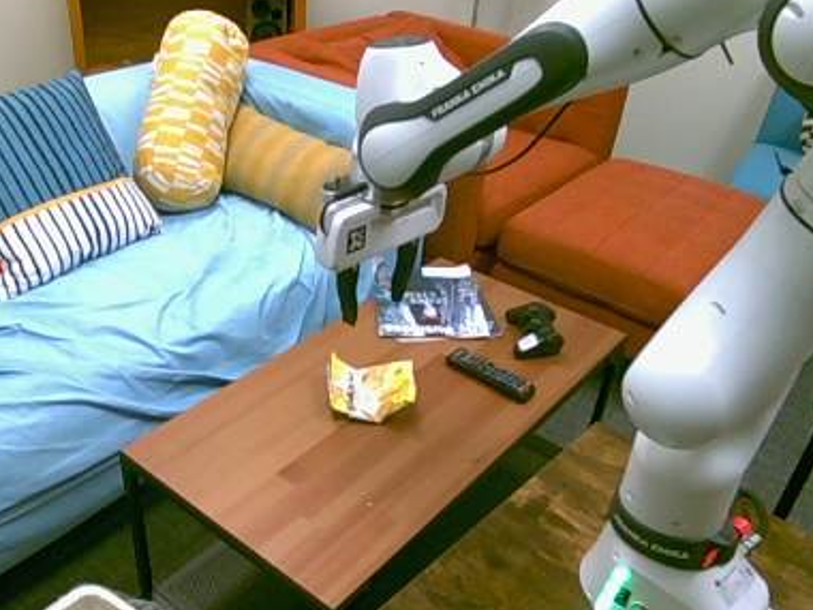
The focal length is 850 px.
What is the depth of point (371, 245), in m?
1.036
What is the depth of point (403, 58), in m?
0.907
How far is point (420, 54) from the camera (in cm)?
91.0
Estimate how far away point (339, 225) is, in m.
0.983
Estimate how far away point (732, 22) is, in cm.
67.4
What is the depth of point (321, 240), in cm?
100.4
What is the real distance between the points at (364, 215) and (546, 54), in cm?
32.1
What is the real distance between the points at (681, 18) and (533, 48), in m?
0.115
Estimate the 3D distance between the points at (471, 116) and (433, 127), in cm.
4.0
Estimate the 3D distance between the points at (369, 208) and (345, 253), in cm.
6.0
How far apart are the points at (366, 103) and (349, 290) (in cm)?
23.3
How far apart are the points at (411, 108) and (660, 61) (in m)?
0.221
